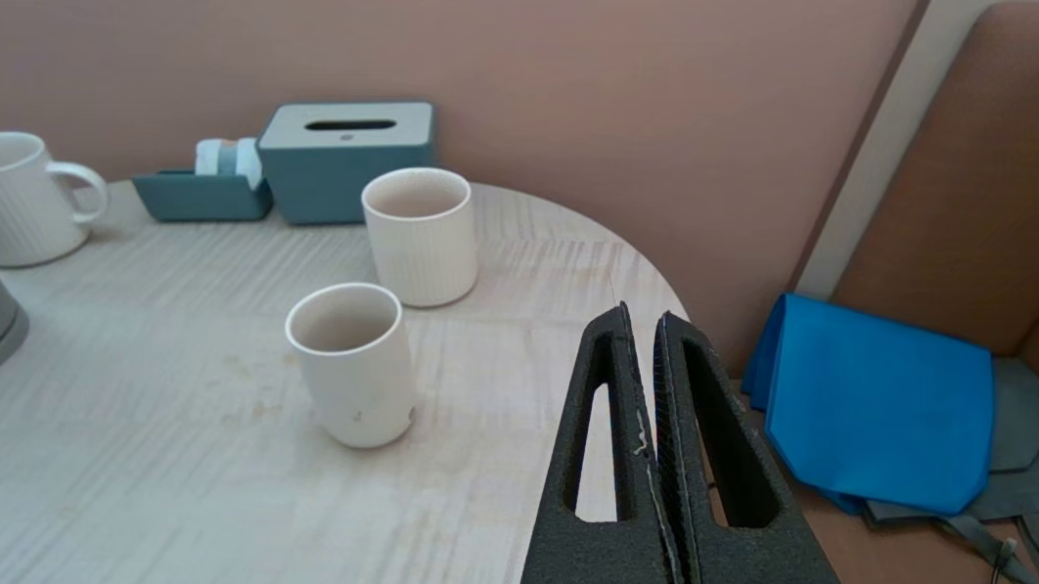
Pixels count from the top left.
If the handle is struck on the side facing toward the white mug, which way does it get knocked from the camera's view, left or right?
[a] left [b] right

[a] left

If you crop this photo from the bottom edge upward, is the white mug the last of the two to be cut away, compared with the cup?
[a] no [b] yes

[a] no

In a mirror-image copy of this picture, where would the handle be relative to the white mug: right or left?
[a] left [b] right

[b] right

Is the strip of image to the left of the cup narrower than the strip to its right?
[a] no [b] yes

[b] yes

